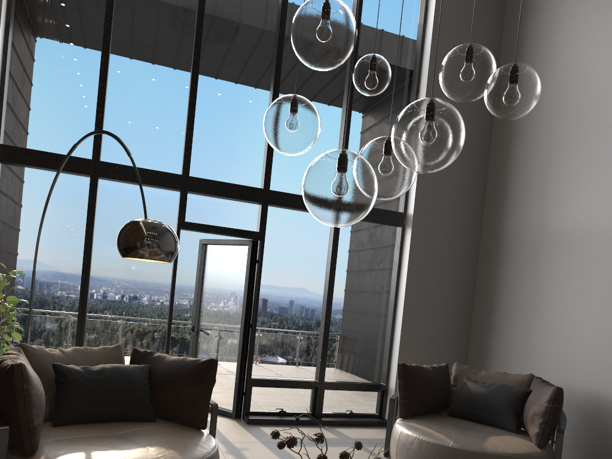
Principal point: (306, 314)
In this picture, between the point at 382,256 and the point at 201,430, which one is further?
the point at 382,256

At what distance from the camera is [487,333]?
6.08 metres

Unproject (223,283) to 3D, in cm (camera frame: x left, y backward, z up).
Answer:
(95, -597, 35)

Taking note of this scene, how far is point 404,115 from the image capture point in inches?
65.7

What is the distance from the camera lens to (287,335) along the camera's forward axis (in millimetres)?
5906

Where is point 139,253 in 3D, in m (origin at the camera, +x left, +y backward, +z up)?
(0.85, -2.66, 0.31)

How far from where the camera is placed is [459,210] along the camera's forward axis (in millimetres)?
6234

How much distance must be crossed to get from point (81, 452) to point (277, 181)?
3.75 m

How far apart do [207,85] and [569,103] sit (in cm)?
368

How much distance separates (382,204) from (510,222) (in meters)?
1.46

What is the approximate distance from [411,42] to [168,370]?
491cm

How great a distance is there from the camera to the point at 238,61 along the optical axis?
219 inches

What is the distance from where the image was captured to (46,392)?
3440mm

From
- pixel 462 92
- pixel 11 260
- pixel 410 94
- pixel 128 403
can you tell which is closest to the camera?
pixel 462 92

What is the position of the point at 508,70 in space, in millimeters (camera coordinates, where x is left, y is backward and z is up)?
(-681, -1755, 818)

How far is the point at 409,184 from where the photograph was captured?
6.44 feet

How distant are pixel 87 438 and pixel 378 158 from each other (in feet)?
7.81

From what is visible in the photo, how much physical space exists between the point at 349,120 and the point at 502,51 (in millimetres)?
2135

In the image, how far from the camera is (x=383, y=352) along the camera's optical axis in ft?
20.7

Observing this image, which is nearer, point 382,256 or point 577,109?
point 577,109

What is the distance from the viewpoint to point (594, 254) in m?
4.78

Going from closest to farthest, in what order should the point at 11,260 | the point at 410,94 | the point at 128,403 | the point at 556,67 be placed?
the point at 128,403, the point at 11,260, the point at 556,67, the point at 410,94

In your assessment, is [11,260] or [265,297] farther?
[265,297]
